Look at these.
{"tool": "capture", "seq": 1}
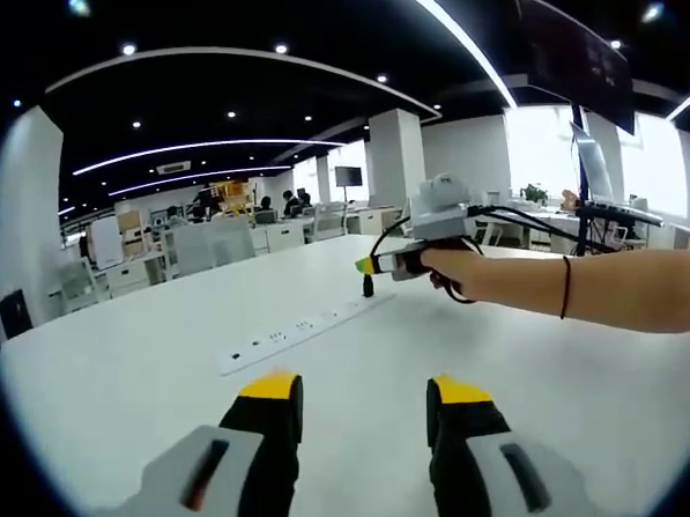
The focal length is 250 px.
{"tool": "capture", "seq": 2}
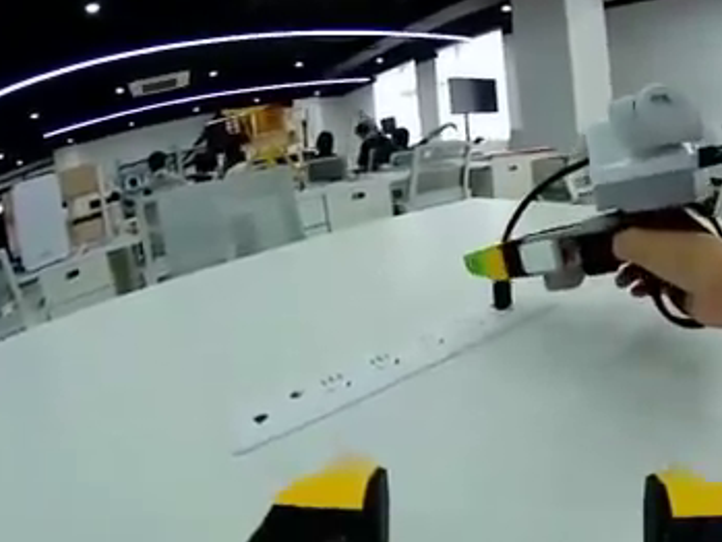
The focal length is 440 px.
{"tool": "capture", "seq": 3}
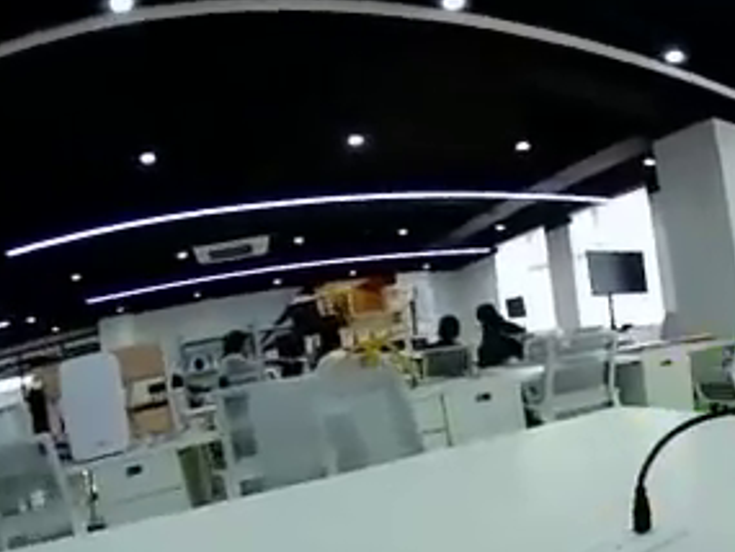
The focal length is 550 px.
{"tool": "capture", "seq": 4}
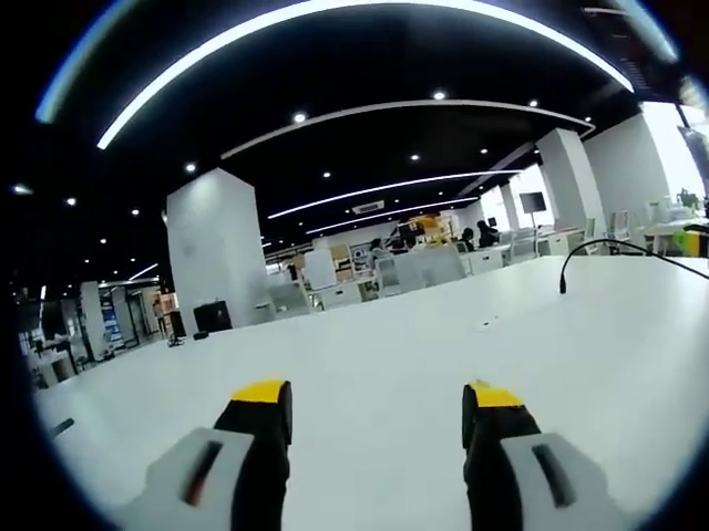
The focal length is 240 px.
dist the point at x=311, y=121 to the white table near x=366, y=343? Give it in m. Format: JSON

{"estimate_m": 2.66}

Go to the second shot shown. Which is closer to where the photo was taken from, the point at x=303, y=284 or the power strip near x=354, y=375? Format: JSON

{"estimate": "power strip near x=354, y=375"}

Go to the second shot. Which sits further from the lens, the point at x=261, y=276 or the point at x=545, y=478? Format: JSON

{"estimate": "point at x=261, y=276"}

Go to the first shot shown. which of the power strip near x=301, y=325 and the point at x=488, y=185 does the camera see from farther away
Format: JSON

{"estimate": "point at x=488, y=185"}

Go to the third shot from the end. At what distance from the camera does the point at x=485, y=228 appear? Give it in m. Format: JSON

{"estimate_m": 0.73}

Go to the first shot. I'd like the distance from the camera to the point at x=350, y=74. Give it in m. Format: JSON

{"estimate_m": 2.54}

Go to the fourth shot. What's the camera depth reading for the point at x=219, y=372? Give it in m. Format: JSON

{"estimate_m": 0.43}

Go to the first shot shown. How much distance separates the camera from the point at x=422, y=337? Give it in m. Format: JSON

{"estimate_m": 0.26}

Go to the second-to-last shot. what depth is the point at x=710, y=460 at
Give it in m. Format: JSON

{"estimate_m": 0.55}

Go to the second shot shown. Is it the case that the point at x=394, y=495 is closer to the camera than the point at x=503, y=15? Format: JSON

{"estimate": true}

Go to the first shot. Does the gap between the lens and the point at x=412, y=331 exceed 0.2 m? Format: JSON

{"estimate": true}

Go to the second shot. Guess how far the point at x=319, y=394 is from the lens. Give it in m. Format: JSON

{"estimate_m": 0.30}

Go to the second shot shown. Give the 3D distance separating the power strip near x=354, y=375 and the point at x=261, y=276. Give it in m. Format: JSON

{"estimate_m": 0.39}

